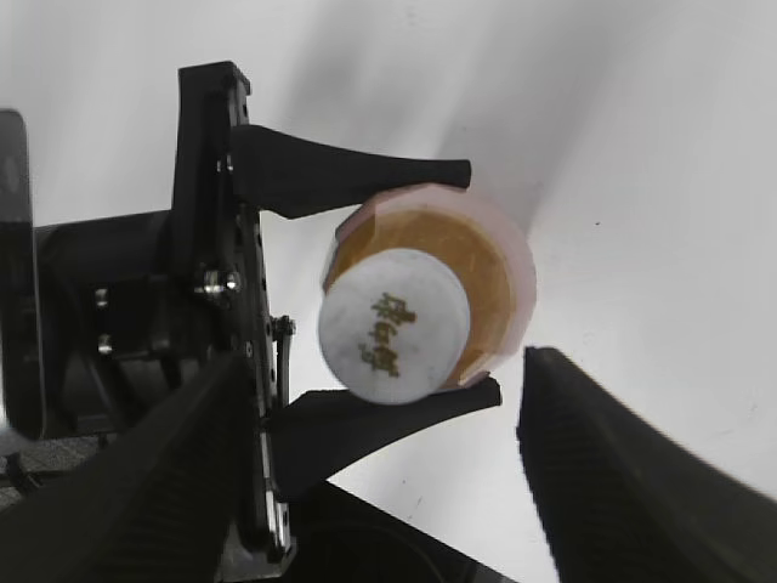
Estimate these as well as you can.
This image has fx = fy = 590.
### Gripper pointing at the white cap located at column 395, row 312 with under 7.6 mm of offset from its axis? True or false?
false

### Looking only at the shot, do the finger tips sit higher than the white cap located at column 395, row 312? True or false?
false

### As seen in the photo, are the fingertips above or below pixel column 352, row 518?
above

